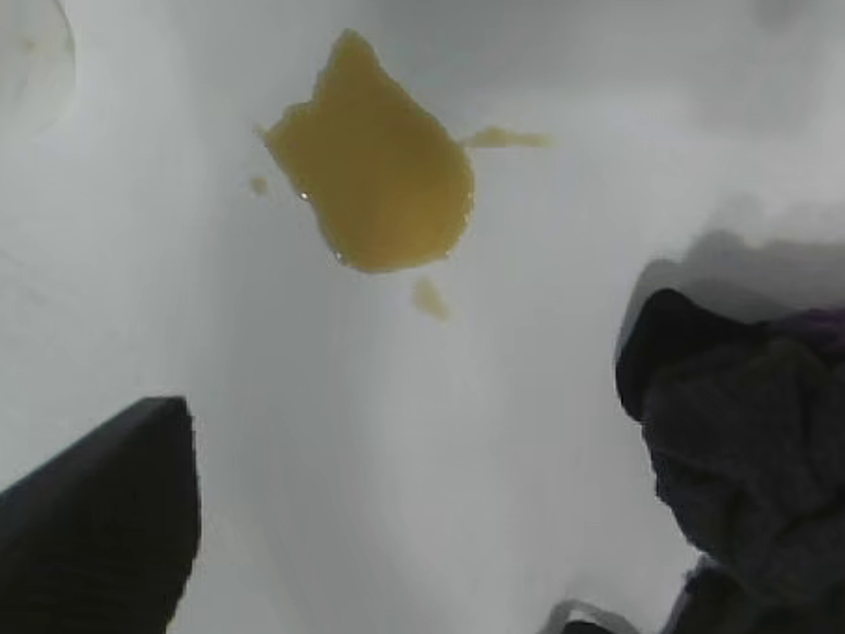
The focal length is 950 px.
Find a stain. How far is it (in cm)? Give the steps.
Position in the image: (383, 172)
Edges: (307, 100), (447, 254)
Span in the image = √((447 - 307)² + (254 - 100)²) = 208 px
Physical span ≈ 5.2 cm
Depth = focal length × physical span / span in the image = 950 × 5.2 / 208 = 23.8 cm
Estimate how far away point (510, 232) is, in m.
0.23
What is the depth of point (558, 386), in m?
0.24
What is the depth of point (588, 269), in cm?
22.8
